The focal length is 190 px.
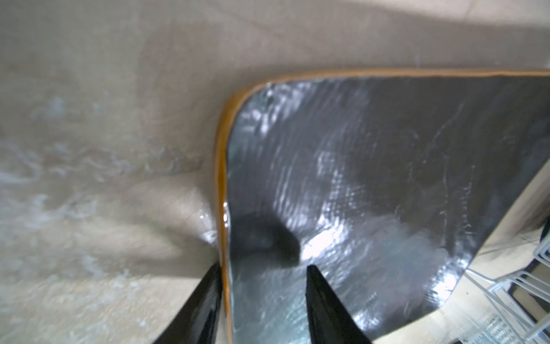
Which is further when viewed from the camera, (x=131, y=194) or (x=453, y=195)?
(x=453, y=195)

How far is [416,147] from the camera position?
0.087m

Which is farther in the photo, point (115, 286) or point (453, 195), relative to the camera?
point (453, 195)

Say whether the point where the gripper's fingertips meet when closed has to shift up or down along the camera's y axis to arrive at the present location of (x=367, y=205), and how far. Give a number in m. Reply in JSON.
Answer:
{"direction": "up", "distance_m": 0.032}

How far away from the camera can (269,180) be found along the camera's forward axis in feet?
0.239

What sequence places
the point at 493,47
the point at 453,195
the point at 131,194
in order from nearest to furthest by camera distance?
1. the point at 131,194
2. the point at 493,47
3. the point at 453,195

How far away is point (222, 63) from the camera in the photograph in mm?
56

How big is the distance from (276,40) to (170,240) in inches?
3.06

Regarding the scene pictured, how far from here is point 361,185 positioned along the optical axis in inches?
3.50

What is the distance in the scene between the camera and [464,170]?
0.108m

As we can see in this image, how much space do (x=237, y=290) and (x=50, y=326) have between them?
2.85 inches

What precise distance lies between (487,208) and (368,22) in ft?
0.536

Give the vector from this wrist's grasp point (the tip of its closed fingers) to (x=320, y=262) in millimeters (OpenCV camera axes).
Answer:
(28, -4, 6)

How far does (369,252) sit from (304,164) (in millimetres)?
77

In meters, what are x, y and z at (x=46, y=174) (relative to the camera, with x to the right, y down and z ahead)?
(-0.061, 0.002, 0.054)

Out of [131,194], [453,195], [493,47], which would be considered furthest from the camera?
[453,195]

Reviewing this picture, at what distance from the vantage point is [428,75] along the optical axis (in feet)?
0.244

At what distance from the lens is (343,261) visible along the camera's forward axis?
10.7 centimetres

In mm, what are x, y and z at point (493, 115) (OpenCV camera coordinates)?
(113, -24, 95)

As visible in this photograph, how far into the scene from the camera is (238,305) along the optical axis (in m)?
0.091

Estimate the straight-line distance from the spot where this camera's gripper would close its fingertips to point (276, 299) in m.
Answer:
0.016

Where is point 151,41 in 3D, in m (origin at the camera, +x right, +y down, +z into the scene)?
(-0.029, -0.030, 0.049)

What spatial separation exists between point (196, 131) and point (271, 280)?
0.074m

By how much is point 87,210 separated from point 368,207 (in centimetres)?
11.5

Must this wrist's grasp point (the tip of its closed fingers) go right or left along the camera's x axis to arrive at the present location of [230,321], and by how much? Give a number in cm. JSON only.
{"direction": "left", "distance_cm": 1.7}

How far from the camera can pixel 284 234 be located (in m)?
0.085
